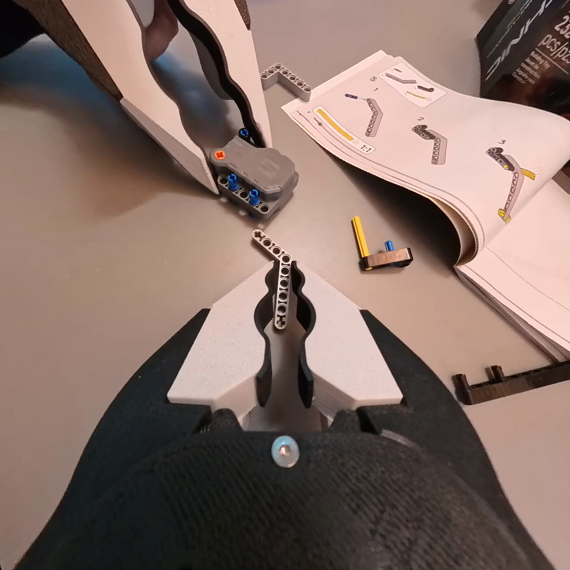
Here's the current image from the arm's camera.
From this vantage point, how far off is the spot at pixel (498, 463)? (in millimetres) 136 mm
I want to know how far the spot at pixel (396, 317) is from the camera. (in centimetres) 15.4 cm
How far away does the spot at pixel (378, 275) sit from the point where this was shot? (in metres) 0.161 m
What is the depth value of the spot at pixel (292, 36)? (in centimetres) 21.7 cm
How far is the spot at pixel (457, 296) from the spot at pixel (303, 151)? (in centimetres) 15.2 cm
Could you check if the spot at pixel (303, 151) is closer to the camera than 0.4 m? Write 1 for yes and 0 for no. 1
